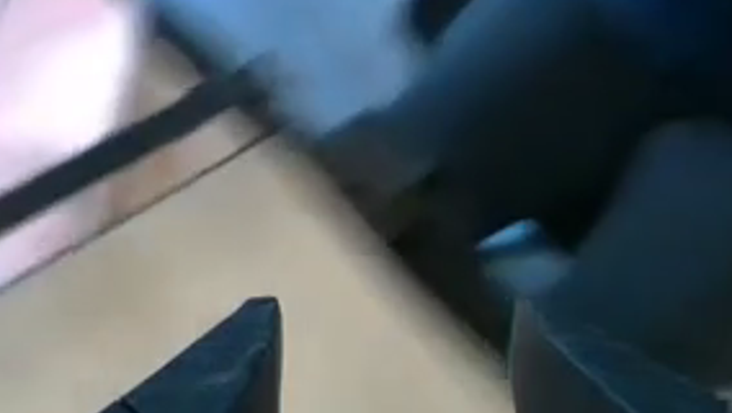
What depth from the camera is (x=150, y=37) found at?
0.452 m

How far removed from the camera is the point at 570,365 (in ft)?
0.284

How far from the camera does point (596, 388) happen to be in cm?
8.1

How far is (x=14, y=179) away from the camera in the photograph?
0.332m

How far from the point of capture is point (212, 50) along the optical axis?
1.503ft
